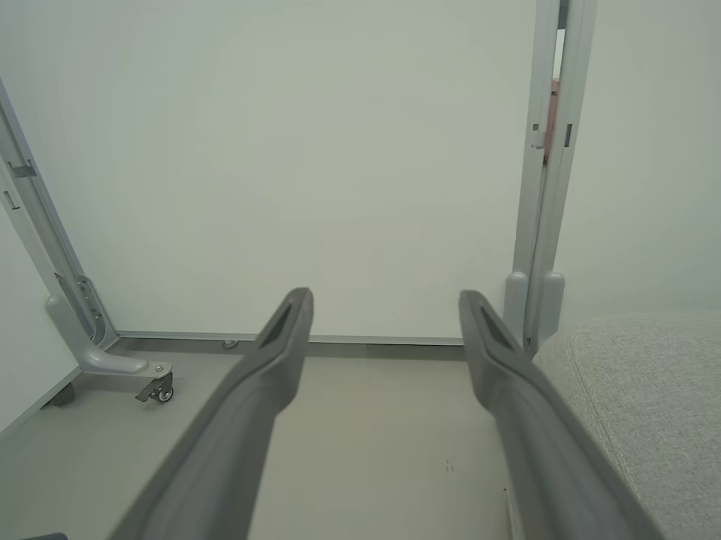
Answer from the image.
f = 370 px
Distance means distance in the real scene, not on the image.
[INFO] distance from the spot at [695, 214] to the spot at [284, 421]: 82.0 cm.
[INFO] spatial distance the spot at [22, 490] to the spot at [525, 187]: 104.3 cm.
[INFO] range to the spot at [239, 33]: 58.3 cm.
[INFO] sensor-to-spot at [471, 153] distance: 61.0 cm.
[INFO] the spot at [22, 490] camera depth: 64.8 cm.
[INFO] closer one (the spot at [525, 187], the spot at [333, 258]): The spot at [525, 187].
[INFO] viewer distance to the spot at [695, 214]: 58.5 cm.
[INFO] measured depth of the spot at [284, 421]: 72.2 cm.
